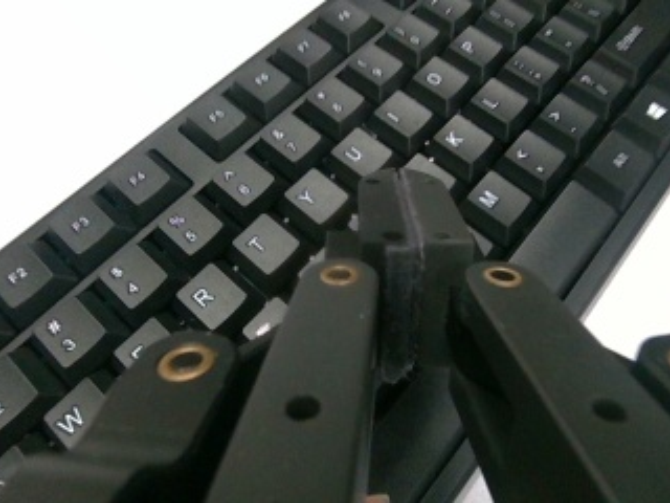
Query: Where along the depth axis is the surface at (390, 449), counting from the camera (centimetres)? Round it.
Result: 10
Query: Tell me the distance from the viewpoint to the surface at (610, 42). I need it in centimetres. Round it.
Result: 14
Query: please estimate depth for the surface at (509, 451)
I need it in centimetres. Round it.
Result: 6
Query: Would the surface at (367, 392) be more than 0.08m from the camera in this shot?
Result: no
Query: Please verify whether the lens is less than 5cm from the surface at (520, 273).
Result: no
